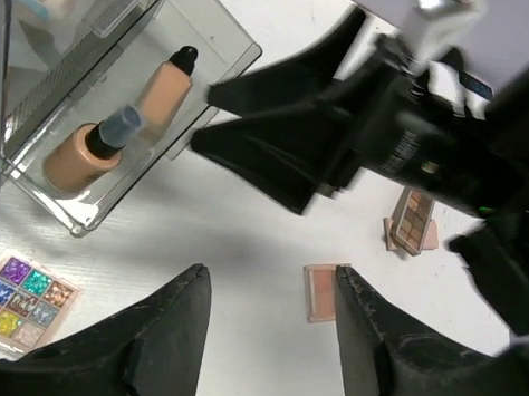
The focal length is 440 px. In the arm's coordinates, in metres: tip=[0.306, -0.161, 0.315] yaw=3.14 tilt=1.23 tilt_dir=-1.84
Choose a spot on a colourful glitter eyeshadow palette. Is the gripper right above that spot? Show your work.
Colourful glitter eyeshadow palette: pixel (13, 310)
Spot straight below the gripper: (80, 313)
Gap right in the image ~ -0.052 m
Gap up in the image ~ 0.000 m
Image right, in the arm's axes = (cos(yaw), sin(yaw)) = (cos(3.14), sin(3.14)) = (-1.000, 0.002)
Image up, in the arm's axes = (-sin(yaw), cos(yaw)) = (-0.002, -1.000)
Move = gap right * image right + gap up * image up = -0.052 * (-1.000, 0.002) + 0.000 * (-0.002, -1.000) = (0.052, 0.000) m
New position = tip + move = (0.306, -0.161) + (0.052, 0.000) = (0.358, -0.161) m
Length of the move = sqrt(0.052**2 + 0.000**2) = 0.052 m
Lined up (within 0.02 m)? 0.052 >= 0.02, so no
